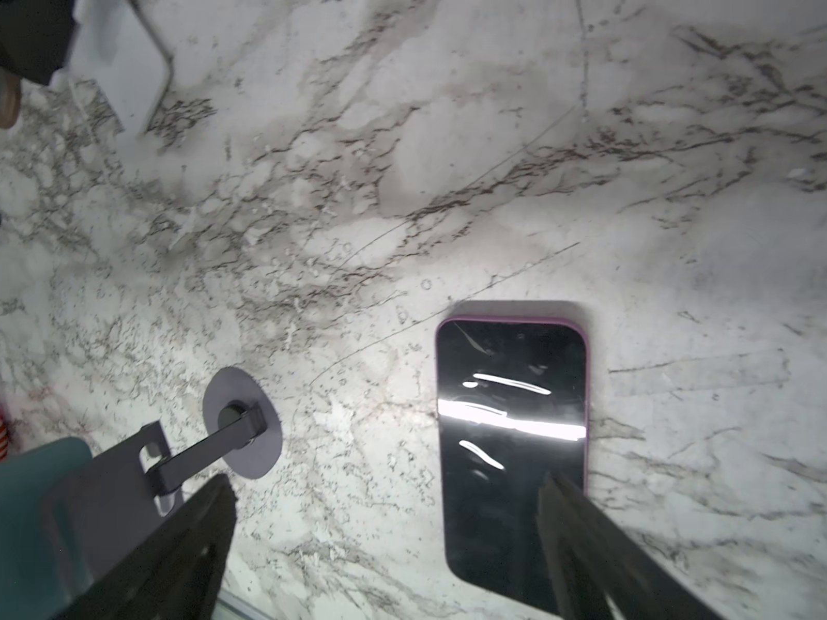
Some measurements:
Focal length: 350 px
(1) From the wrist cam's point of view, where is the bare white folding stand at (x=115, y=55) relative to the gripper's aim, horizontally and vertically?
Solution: Slide 0.204 m left and 0.124 m up.
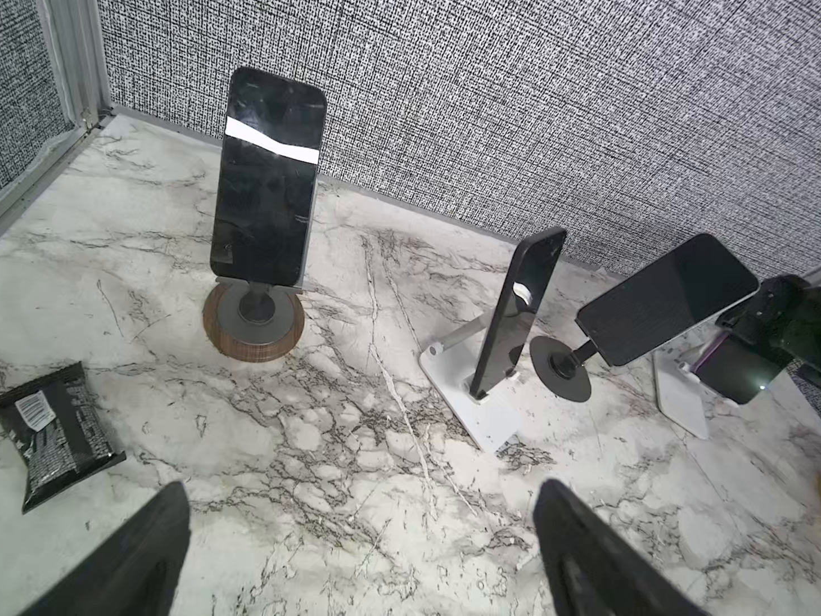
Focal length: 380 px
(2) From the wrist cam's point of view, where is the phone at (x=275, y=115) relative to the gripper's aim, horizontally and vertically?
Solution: Slide 0.060 m left and 0.069 m up.
